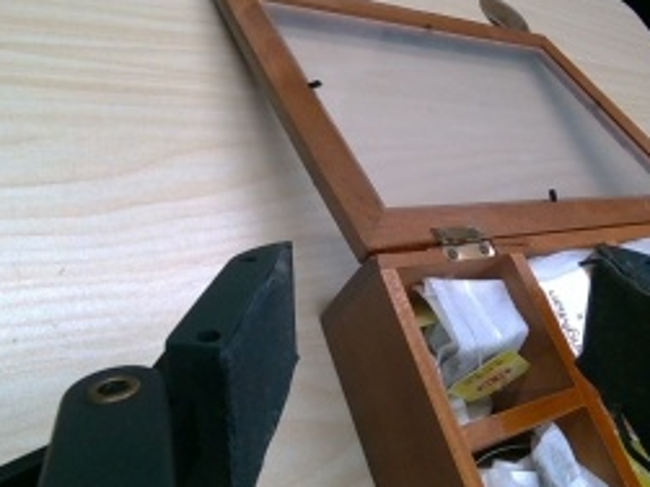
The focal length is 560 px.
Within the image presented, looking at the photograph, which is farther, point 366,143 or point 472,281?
point 366,143

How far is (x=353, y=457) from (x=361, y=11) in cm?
25.2

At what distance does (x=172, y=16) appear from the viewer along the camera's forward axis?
0.954 feet

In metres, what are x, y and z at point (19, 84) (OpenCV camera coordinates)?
(-0.117, -0.062, 0.235)

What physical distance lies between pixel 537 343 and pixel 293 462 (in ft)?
0.323

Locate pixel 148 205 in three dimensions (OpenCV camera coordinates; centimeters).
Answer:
(-6.7, -1.4, 22.8)

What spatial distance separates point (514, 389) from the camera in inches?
8.31

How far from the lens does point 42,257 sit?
20.2 cm

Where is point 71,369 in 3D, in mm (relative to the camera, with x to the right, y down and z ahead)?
(-78, 39, 185)

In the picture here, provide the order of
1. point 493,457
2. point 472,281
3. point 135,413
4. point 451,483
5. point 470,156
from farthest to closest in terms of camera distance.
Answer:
point 470,156, point 472,281, point 493,457, point 451,483, point 135,413

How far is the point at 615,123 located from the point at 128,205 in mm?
304

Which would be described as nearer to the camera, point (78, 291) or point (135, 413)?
point (135, 413)

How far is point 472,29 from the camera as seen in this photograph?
14.81 inches

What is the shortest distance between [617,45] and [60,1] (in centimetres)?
47.7

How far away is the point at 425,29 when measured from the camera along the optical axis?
1.174 ft

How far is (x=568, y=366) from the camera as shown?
0.194 metres

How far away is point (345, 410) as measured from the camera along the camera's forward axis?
21.1cm

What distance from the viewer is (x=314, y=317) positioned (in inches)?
8.95

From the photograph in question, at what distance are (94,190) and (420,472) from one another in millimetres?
156

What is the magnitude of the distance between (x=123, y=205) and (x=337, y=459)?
0.405ft

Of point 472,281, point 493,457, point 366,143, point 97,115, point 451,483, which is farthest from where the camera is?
point 366,143

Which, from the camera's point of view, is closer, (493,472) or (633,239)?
(493,472)

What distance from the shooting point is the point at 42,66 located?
245 mm
